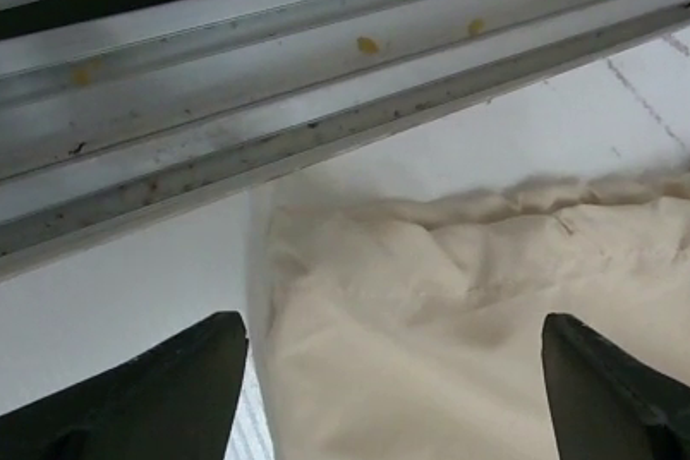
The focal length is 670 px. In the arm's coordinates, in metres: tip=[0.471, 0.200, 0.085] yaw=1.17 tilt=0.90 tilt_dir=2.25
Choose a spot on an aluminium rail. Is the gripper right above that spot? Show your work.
Aluminium rail: pixel (304, 74)
Where the gripper would land: (295, 284)
Offset right in the image ≈ 0.021 m
Offset up in the image ≈ 0.071 m
Image right, in the arm's axes = (cos(yaw), sin(yaw)) = (cos(1.17), sin(1.17)) = (0.390, 0.921)
Image up, in the arm's axes = (-sin(yaw), cos(yaw)) = (-0.921, 0.390)
Move = offset right × image right + offset up × image up = 0.021 × (0.390, 0.921) + 0.071 × (-0.921, 0.390) = (-0.057, 0.047) m
New position = tip + move = (0.471, 0.200) + (-0.057, 0.047) = (0.414, 0.247) m
Length of the move = √((-0.057)² + 0.047²) = 0.074 m
Lined up (within 0.02 m)? 0.074 ≥ 0.02, so no
